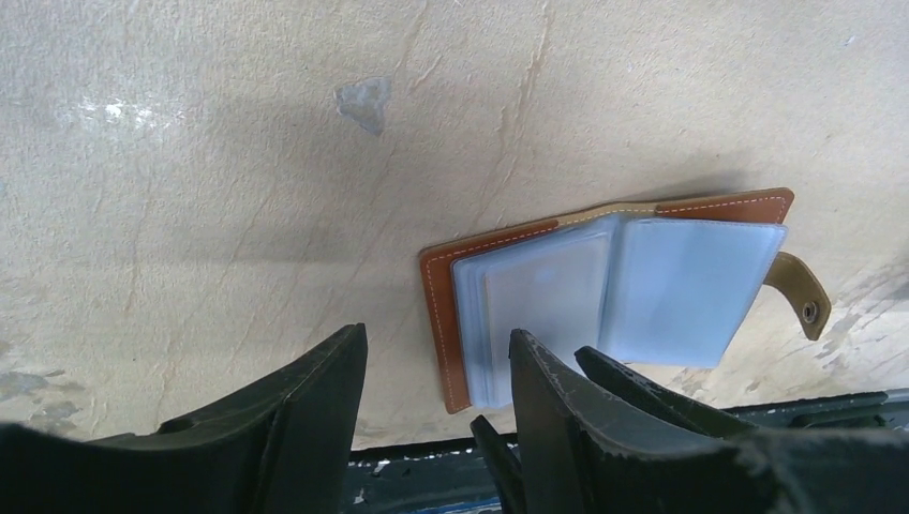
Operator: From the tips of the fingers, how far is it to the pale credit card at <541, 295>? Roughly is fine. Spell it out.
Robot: six centimetres
